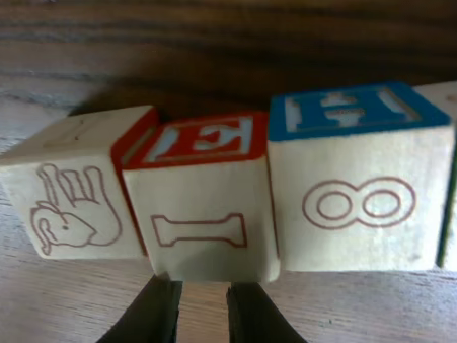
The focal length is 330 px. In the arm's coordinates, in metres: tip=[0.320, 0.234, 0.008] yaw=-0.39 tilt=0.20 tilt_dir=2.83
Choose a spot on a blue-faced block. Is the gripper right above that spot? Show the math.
Blue-faced block: at (361, 144)
Going straight down, the gripper lands at: (211, 242)
Error right in the image ≈ 0.030 m
Error up in the image ≈ 0.051 m
Image right, in the arm's axes = (cos(yaw), sin(yaw)) = (cos(-0.39), sin(-0.39)) = (0.925, -0.380)
Image up, in the arm's axes = (-sin(yaw), cos(yaw)) = (0.380, 0.925)
Move = error right × image right + error up × image up = 0.030 × (0.925, -0.380) + 0.051 × (0.380, 0.925) = (0.047, 0.036) m
Goal = tip + move = (0.320, 0.234) + (0.047, 0.036) = (0.367, 0.270) m
Distance to move = √(0.047² + 0.036²) = 0.059 m
Lined up (within 0.02 m)? 0.059 ≥ 0.02, so no
